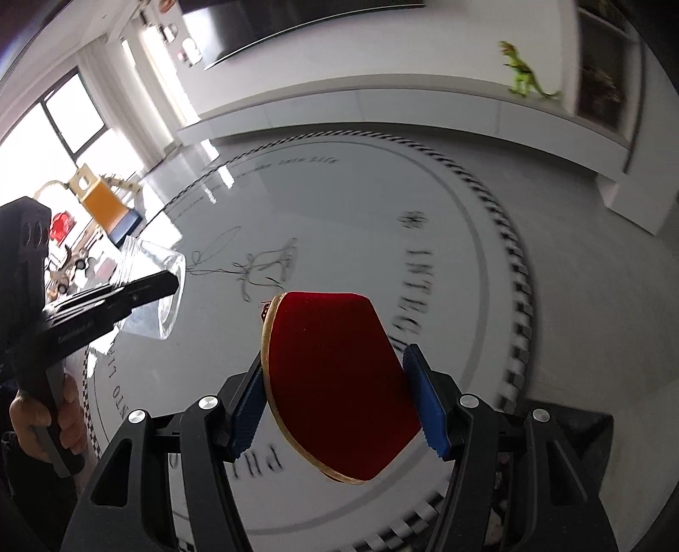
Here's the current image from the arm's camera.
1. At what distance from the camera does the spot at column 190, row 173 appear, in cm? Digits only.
190.7
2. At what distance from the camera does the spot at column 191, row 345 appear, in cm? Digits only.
28.0
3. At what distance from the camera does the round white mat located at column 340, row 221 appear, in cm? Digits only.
33.7
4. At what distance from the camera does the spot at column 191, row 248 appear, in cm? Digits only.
39.5
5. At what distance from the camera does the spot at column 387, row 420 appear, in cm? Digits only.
9.5
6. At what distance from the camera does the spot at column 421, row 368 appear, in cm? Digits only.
9.4
